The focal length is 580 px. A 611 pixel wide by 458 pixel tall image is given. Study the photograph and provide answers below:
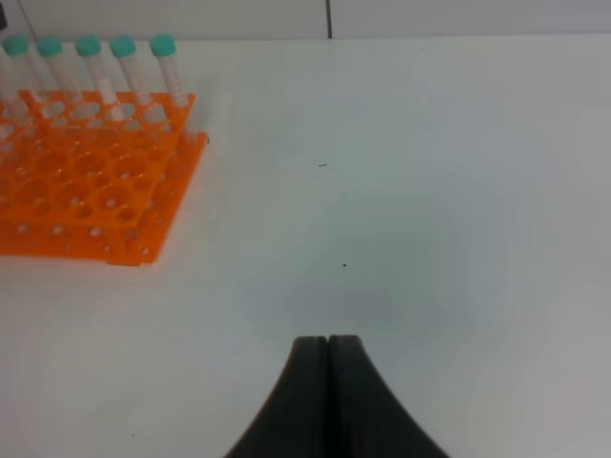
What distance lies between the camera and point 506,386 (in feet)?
1.308

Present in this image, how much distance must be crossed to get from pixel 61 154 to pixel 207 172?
0.425ft

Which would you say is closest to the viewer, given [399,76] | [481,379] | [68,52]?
[481,379]

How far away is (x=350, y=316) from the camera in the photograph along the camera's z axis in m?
0.444

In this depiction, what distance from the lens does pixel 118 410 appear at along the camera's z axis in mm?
409

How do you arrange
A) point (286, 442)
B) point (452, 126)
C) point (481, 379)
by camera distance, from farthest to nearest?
point (452, 126), point (481, 379), point (286, 442)

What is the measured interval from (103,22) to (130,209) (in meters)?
0.397

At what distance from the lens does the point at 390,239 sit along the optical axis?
49.2 cm

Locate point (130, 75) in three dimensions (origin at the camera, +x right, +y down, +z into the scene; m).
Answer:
(-0.159, -0.139, 0.527)

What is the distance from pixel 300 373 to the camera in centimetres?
9.8

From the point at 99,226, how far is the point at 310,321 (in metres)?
0.178

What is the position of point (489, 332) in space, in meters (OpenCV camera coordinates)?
(0.133, 0.075, 0.427)

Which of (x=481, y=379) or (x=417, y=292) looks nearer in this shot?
(x=481, y=379)

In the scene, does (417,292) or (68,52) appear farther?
(68,52)

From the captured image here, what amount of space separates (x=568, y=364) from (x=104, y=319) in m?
0.345

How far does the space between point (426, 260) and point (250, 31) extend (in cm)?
39.8

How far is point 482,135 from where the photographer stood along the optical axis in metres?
0.570

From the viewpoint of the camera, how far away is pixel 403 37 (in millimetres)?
696

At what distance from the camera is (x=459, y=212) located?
50.6 centimetres

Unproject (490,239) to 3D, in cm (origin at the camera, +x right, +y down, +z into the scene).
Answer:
(15.2, 0.8, 48.4)

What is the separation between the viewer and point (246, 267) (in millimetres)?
483

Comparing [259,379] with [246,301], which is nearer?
[259,379]

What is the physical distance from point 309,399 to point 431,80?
592 millimetres
